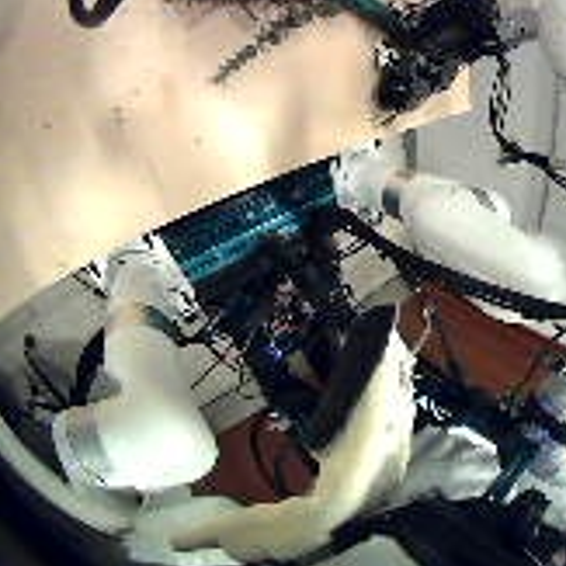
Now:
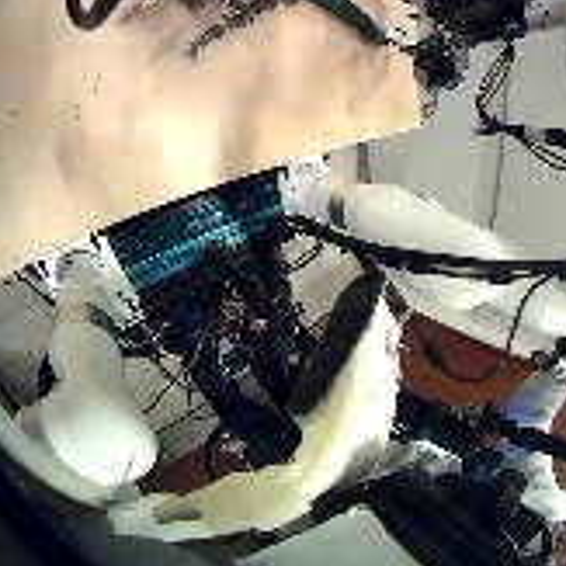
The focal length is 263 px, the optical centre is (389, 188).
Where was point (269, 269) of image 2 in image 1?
[321, 256]
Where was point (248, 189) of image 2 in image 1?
[299, 180]
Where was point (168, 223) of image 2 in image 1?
[222, 216]
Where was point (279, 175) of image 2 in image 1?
[331, 164]
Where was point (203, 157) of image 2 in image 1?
[254, 154]
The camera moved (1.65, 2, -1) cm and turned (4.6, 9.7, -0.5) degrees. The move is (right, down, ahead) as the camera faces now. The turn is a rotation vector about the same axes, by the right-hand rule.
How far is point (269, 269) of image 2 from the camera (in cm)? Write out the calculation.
In image 1: (321, 256)
Lens distortion: too large to triangulate
Estimated depth ≈ 51.8 cm
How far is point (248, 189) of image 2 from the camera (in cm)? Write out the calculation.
In image 1: (299, 180)
Lens distortion: too large to triangulate
Estimated depth ≈ 45.0 cm
